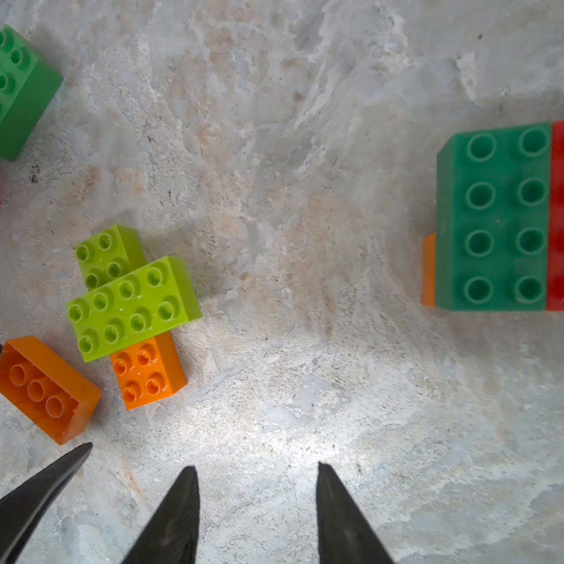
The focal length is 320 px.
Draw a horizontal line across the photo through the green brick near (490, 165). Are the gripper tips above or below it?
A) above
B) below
B
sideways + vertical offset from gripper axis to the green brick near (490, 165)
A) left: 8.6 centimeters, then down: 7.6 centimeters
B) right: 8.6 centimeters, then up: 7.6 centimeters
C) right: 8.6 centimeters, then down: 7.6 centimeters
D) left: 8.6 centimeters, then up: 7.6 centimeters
B
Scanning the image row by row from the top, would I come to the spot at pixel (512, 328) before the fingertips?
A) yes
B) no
A
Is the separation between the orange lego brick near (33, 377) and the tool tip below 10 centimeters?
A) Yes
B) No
B
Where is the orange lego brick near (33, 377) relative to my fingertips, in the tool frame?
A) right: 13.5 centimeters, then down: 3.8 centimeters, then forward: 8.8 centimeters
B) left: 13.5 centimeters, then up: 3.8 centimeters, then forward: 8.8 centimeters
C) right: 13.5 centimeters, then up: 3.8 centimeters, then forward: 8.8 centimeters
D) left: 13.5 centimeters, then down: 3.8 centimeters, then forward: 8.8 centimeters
D
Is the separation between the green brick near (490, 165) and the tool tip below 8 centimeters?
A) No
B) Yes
A
